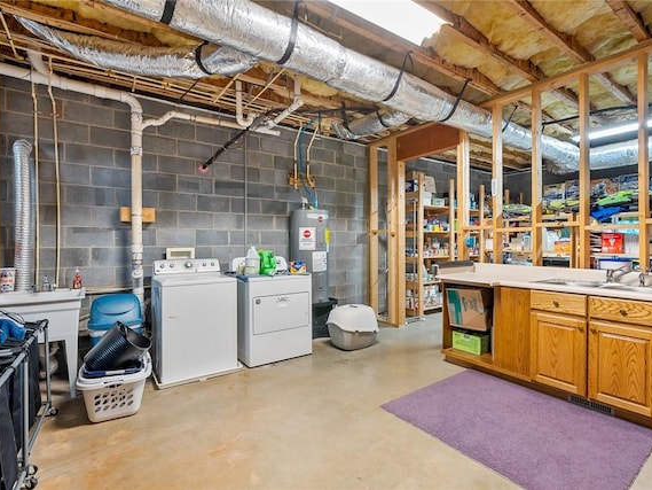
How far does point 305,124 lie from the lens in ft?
14.1

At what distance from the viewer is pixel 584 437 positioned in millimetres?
2146

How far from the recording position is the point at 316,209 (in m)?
4.47

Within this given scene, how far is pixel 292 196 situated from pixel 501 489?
3579 mm

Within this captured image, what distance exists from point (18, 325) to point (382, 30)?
3015 mm

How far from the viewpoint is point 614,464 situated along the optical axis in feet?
6.20

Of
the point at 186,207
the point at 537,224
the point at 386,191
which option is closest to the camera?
the point at 537,224

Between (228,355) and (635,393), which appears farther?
(228,355)

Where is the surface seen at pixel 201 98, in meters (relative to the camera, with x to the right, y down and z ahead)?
(-1.28, -1.50, 3.61)

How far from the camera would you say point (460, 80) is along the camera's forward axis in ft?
10.9

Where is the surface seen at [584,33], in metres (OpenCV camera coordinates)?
(2.00, -1.63, 2.73)

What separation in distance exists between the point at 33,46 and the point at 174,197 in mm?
1573

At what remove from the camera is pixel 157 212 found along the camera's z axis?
3.62 meters

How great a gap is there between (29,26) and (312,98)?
2211 mm

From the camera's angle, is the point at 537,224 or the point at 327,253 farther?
the point at 327,253

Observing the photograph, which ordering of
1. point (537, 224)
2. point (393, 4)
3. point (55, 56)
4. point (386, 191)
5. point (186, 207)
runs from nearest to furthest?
point (393, 4), point (55, 56), point (537, 224), point (186, 207), point (386, 191)

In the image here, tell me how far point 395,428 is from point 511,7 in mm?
2863

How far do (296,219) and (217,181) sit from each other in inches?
39.1

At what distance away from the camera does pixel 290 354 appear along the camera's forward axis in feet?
11.7

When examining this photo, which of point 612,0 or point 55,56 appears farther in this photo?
point 55,56

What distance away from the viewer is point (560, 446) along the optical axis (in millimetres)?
2053

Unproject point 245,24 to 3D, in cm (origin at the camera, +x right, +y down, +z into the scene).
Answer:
(-47, -129, 207)

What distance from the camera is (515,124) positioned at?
4156 millimetres
